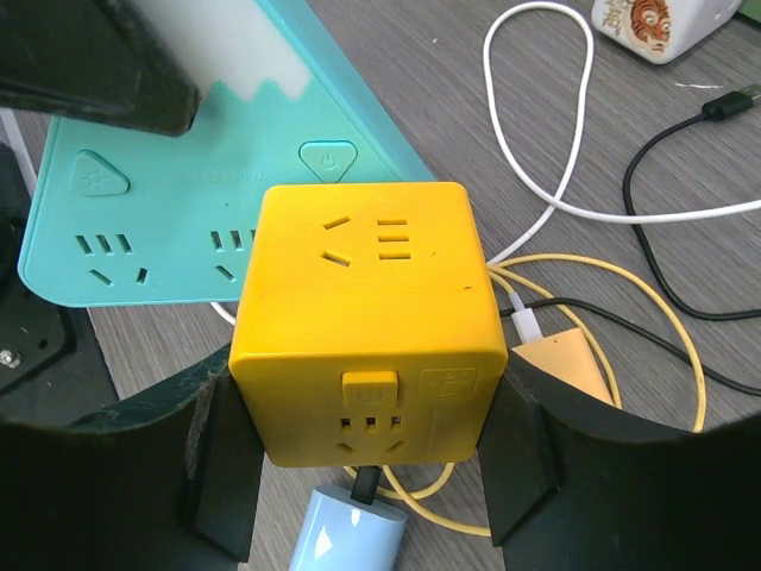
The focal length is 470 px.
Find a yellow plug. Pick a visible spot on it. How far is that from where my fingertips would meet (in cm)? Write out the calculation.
Where the fingertips would meet: at (373, 341), depth ≈ 14.9 cm
Yellow plug: at (369, 356), depth ≈ 9.4 cm
Forward = object depth − fingertip depth = 9.4 − 14.9 = -5.5 cm
Right of the fingertips ≈ 0.0 cm
Down from the fingertips ≈ -0.4 cm
Distance = √(forward² + right² + down²) = √((-5.5)² + 0.0² + (-0.4)²) = 5.5 cm
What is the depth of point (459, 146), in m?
0.278
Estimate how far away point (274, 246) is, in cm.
11.4
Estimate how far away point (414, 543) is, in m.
0.211
